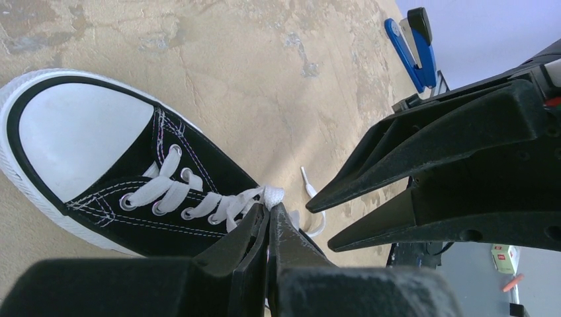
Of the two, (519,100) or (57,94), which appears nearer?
(519,100)

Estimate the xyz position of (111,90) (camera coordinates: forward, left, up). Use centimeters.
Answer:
(15.2, 9.3, 3.8)

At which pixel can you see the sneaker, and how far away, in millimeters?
[218,173], 197 millimeters

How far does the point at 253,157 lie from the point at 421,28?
0.410 meters

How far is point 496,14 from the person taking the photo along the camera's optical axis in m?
0.516

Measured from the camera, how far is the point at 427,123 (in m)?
0.152

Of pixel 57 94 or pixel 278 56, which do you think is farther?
pixel 278 56

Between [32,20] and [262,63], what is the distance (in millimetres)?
172

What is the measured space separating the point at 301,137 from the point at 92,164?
0.199 meters

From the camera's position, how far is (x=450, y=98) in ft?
0.485

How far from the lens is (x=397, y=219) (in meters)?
0.165

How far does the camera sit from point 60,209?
0.437 ft

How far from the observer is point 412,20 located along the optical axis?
0.481m

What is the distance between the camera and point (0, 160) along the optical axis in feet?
0.402

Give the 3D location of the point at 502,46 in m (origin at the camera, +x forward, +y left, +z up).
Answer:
(0.548, -0.425, 0.224)

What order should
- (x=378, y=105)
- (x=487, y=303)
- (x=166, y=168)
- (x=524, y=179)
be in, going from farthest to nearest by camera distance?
(x=487, y=303), (x=378, y=105), (x=166, y=168), (x=524, y=179)

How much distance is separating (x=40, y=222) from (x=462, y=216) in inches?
8.55

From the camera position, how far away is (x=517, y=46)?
53.8 cm
